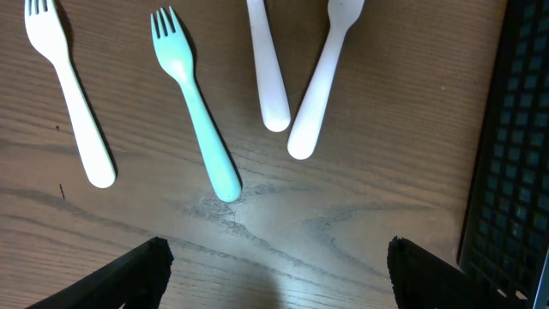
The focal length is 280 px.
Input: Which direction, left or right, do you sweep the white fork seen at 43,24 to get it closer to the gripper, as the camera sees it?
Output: right
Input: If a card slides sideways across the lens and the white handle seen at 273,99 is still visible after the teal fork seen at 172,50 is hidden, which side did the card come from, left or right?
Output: left
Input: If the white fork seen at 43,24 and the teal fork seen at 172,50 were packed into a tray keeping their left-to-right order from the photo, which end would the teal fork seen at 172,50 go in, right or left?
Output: right
